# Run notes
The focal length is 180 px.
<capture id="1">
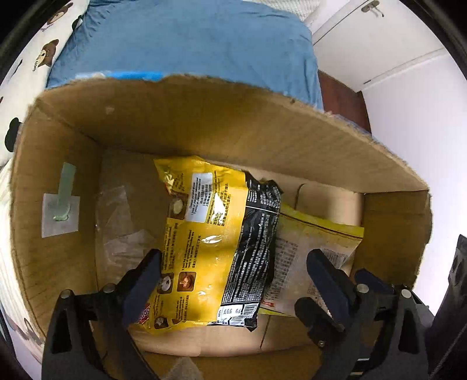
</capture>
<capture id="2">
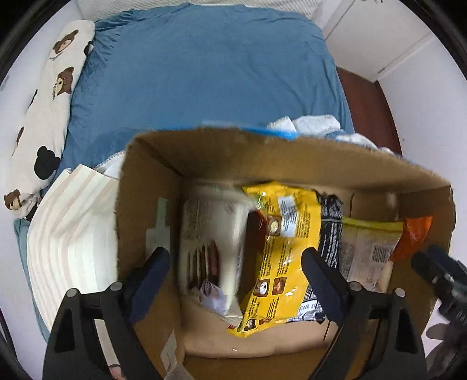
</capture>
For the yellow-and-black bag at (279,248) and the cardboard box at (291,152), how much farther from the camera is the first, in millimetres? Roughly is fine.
39

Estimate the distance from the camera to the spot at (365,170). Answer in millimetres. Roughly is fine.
114

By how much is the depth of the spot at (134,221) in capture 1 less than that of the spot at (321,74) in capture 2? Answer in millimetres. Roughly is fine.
394

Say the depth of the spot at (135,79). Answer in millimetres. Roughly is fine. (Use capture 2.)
491

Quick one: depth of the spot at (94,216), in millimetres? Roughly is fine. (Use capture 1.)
138

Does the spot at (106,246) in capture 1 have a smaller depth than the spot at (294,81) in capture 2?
yes

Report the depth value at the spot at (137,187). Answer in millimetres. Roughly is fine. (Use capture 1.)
148

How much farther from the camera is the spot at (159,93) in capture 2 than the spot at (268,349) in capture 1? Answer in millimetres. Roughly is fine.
315

